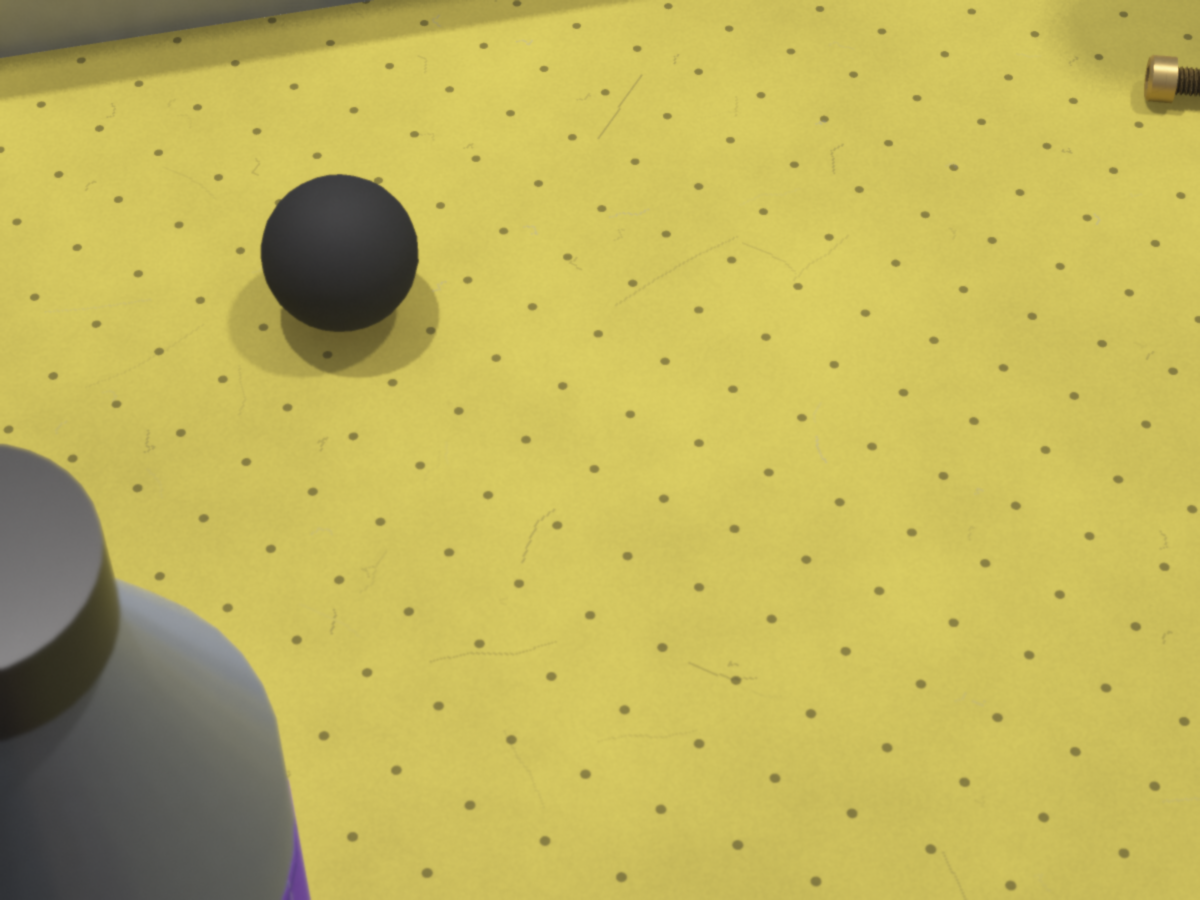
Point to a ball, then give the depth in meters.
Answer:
(339, 253), 0.469 meters

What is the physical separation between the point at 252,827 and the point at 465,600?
0.504ft

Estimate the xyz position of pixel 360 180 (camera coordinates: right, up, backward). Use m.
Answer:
(-0.044, 0.049, -0.478)

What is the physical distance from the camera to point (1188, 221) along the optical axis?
0.508m

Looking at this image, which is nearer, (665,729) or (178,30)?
(665,729)

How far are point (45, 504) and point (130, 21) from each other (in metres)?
0.276

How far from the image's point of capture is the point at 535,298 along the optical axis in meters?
0.496

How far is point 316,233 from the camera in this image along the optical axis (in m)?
0.469

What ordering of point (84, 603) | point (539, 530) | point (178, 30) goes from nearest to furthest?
point (84, 603), point (539, 530), point (178, 30)

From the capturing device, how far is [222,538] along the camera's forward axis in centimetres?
46.3

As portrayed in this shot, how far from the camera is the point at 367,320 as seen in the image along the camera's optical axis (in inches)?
18.84

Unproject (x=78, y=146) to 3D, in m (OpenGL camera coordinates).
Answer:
(-0.103, 0.060, -0.519)

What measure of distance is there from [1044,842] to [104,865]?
0.189 meters

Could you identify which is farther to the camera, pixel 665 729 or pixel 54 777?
pixel 665 729

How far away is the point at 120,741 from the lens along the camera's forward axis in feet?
0.939

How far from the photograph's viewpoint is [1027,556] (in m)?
0.461

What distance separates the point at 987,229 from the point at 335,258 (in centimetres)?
12.8

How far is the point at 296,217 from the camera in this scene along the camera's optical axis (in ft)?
1.547
